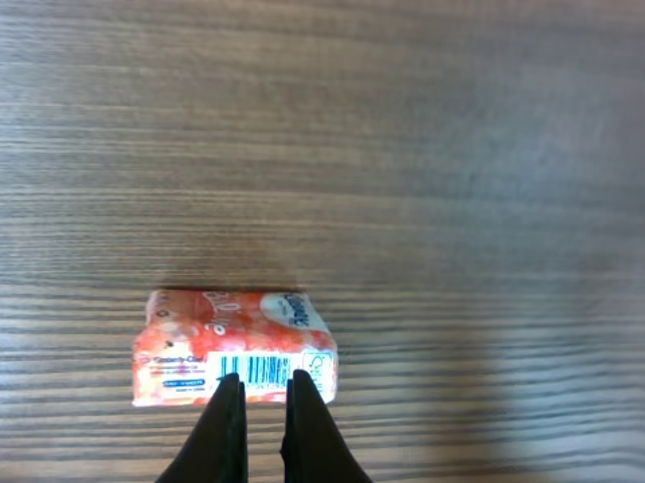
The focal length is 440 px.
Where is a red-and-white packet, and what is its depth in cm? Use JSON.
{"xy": [255, 334], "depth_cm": 15.7}
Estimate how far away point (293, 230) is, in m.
0.199
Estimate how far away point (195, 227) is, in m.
0.194
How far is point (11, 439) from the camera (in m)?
0.211
